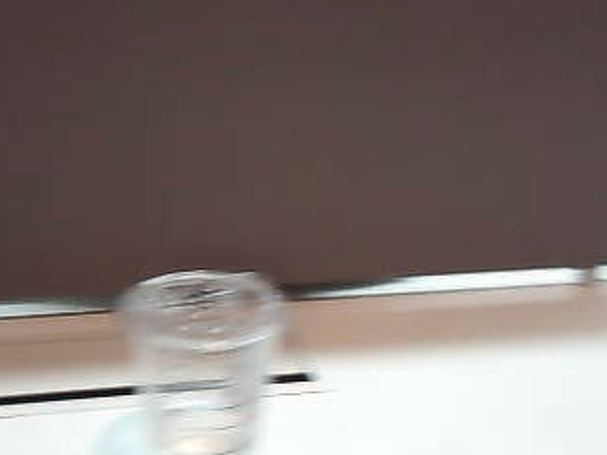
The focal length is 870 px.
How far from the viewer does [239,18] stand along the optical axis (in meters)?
0.666

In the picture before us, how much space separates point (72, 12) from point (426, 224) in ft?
1.162

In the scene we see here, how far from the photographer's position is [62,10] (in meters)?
0.628

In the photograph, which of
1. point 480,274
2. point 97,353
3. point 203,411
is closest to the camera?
point 203,411

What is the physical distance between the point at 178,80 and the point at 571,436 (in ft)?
1.270

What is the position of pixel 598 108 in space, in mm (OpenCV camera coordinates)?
(254, -102, 787)

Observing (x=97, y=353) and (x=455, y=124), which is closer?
(x=97, y=353)

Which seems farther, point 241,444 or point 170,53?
point 170,53

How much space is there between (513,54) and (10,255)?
44.3 cm

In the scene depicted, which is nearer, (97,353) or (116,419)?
(116,419)

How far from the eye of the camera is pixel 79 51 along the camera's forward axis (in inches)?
25.32

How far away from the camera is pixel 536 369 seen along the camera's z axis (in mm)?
711

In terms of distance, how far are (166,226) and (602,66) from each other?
39.2 centimetres

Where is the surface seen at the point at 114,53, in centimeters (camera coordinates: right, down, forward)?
(-14.1, -13.0, 65.1)

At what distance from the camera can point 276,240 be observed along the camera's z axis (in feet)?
2.481

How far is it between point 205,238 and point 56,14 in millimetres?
217

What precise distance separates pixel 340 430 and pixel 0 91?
34.9cm

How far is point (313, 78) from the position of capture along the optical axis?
0.703m

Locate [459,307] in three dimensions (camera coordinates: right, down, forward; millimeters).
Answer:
(143, 74, 812)

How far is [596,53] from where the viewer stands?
2.502 feet

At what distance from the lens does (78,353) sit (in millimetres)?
688

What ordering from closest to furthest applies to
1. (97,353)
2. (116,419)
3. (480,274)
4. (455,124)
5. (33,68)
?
(116,419) → (33,68) → (97,353) → (455,124) → (480,274)

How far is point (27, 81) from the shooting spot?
0.642 m
